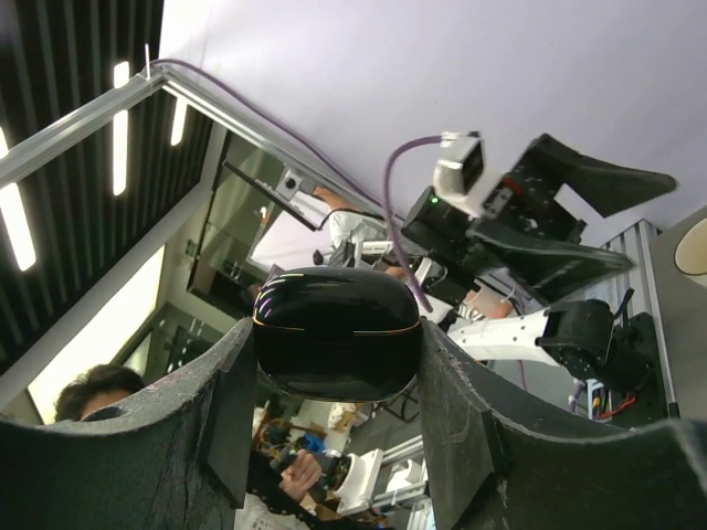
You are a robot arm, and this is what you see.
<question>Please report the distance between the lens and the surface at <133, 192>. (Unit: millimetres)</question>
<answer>3707 millimetres</answer>
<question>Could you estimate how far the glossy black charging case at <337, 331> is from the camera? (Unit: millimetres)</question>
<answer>129 millimetres</answer>
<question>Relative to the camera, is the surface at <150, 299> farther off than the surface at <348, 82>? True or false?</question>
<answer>true</answer>
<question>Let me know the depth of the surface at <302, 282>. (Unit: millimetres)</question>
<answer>133 millimetres</answer>
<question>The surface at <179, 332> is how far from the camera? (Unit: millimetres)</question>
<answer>4776 millimetres</answer>
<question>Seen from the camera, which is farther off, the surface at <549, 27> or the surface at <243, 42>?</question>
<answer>the surface at <243, 42></answer>
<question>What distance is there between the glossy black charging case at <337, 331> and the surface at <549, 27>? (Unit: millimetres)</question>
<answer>647 millimetres</answer>
